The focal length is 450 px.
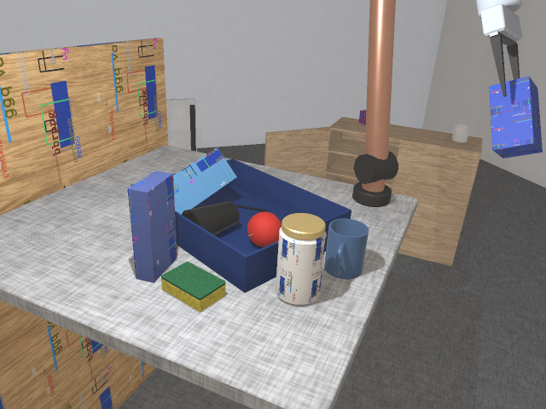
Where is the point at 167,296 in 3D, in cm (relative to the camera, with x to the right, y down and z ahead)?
(-18.4, 16.0, 79.2)

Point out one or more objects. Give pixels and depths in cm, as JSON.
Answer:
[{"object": "sponge", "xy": [194, 285], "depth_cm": 77.1}, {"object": "cup", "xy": [214, 216], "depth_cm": 94.0}, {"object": "box", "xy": [153, 225], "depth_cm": 78.3}]

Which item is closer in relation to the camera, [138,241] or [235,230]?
[138,241]

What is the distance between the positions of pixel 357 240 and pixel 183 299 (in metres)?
0.326

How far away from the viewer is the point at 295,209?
1.091m

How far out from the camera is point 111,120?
127.7cm

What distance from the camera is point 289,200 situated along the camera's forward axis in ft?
3.602

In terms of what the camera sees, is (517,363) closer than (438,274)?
Yes

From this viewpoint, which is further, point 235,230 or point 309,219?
point 235,230

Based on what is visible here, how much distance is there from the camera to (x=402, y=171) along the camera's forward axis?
8.226 ft

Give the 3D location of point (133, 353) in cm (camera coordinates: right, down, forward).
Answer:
(-21.3, 22.7, 69.1)

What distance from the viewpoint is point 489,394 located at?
1.769m

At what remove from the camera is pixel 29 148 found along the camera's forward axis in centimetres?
105.7

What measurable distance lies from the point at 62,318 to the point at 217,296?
0.252m

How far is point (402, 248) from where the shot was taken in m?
2.681

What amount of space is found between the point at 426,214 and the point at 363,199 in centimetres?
151.4

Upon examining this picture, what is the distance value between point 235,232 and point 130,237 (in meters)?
0.226

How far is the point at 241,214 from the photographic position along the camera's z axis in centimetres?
108.6
